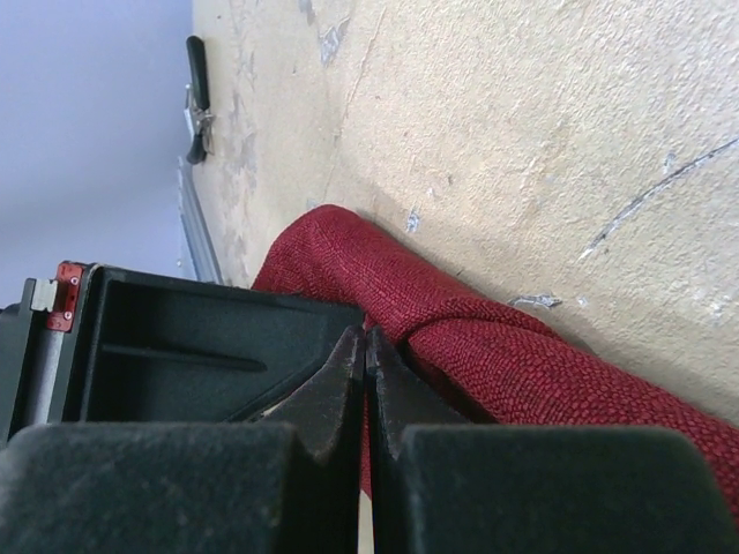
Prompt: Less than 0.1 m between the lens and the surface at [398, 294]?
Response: nope

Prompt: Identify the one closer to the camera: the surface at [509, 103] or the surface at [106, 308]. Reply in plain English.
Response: Weighing the surface at [509, 103] against the surface at [106, 308] for camera distance, the nearer is the surface at [509, 103].

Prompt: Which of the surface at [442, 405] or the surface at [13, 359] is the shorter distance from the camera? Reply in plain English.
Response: Between the surface at [442, 405] and the surface at [13, 359], the one that comes first in depth is the surface at [442, 405].

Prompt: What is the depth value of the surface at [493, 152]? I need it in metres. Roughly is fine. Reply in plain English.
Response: The camera's distance to the surface at [493, 152] comes out to 0.11 m.

